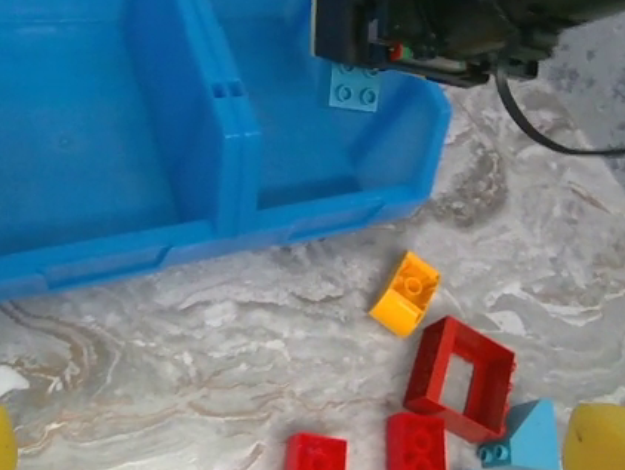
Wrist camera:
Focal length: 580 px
In the image, the bin seen at [200, 55] is, relative to the orange brick seen at [406, 291], on the left.
To reach the small red brick seen at [317, 463], the bin seen at [200, 55] would have to move horizontally in the image, toward the right.
Vertical direction of the bin seen at [200, 55] from the small red brick seen at [317, 463] in the frame: up
